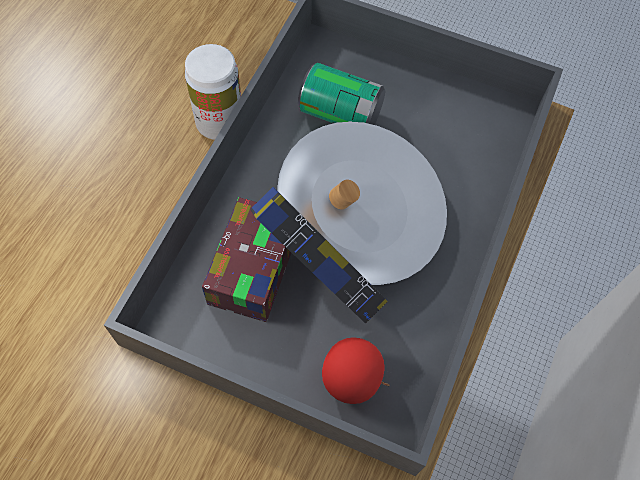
Looking through the camera, the spot at (x=293, y=67) is about 109.5 cm away.
Between the plate near (x=385, y=205) and the cylinder near (x=344, y=194), the distance is 7.5 cm.
The distance from the camera to the can near (x=339, y=96) comes out to 98.8 cm.
The estimated depth of the plate near (x=385, y=205) from the camera is 95.9 cm.
The camera depth at the box near (x=317, y=254) is 81.4 cm.
